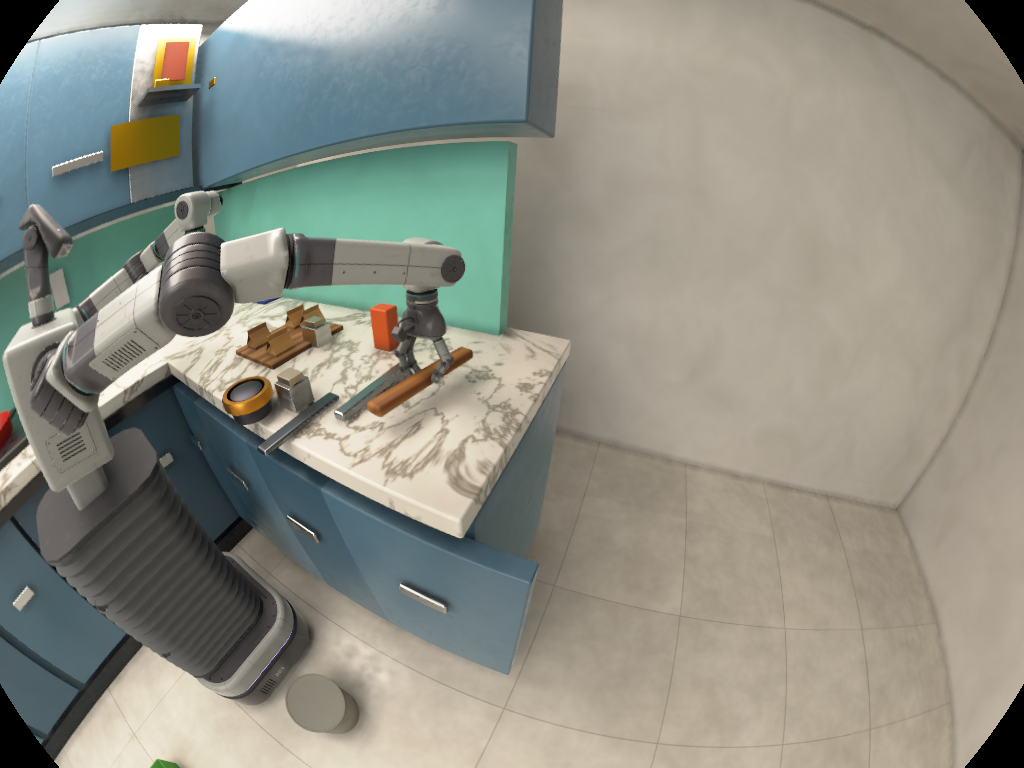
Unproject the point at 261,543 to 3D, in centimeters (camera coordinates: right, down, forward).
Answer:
(-116.6, 74.2, 126.4)

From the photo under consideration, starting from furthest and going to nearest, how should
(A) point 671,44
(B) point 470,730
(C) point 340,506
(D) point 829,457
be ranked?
(D) point 829,457, (A) point 671,44, (B) point 470,730, (C) point 340,506

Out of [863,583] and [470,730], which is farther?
[863,583]

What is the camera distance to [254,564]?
1.162 metres

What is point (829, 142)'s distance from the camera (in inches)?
34.19

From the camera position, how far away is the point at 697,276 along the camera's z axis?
57.12 inches

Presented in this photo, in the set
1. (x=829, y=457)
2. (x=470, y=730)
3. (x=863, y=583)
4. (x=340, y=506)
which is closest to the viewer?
(x=340, y=506)

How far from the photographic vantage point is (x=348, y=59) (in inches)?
23.51

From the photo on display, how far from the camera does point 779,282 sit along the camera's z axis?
129.3cm

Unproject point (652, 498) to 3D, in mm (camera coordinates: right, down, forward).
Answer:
(733, 597, 1703)

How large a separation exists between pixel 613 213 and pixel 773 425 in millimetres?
1421

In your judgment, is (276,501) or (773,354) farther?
(773,354)

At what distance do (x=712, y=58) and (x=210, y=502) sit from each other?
2.881 m

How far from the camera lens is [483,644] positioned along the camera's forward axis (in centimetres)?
74.5

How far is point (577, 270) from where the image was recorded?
65.32 inches

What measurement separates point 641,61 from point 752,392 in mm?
1706

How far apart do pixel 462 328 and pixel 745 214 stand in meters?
1.328

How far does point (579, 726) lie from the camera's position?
2.557 feet

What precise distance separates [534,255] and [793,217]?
50.64 inches

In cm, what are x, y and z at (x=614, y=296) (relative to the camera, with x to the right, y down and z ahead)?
(49.7, -42.5, 165.3)

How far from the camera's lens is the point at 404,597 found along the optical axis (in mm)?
752

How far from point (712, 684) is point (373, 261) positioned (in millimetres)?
1643

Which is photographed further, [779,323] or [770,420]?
[770,420]
